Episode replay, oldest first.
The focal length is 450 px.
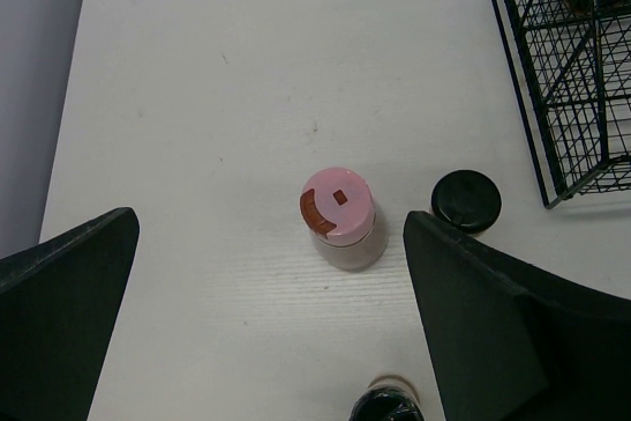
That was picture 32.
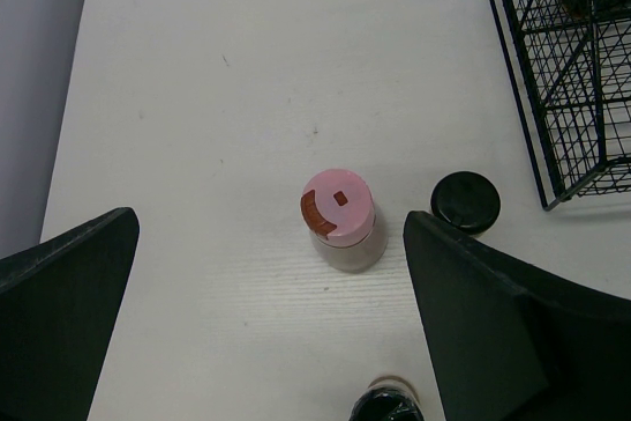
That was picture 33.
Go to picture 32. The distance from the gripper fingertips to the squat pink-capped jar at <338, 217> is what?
14.2 centimeters
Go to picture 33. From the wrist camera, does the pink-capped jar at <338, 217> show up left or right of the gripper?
right
